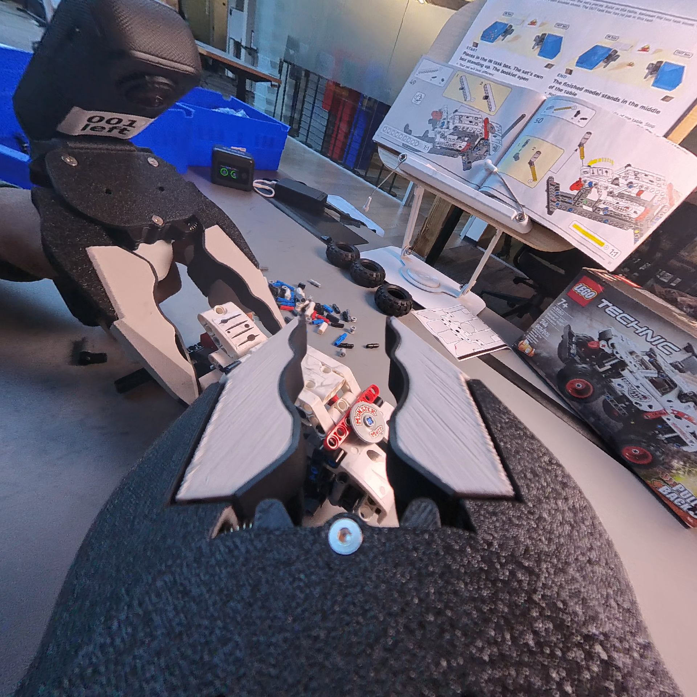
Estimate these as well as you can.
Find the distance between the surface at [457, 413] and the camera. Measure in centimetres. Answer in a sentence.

Measured from the camera, the surface at [457, 413] is 8.2 cm away.

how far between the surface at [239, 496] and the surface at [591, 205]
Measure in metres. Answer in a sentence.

The vector from the surface at [239, 496] to the surface at [591, 205] has a length of 0.446 m.

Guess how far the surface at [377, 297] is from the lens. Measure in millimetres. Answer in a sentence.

The camera sees the surface at [377, 297] at a depth of 408 mm.

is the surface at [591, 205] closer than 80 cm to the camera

yes

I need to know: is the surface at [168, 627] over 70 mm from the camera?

no

